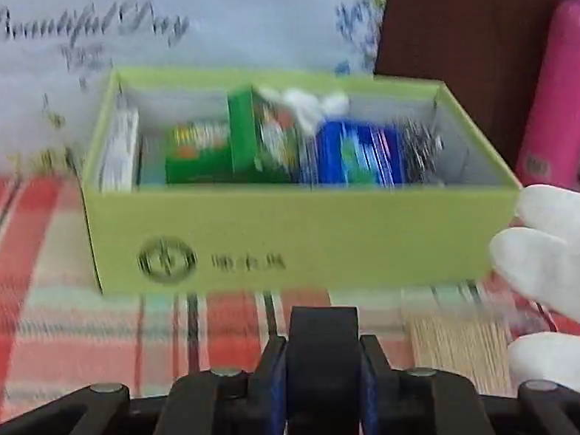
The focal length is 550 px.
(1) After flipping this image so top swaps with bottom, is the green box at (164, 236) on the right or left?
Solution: Left
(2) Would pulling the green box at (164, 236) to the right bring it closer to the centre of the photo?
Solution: Yes
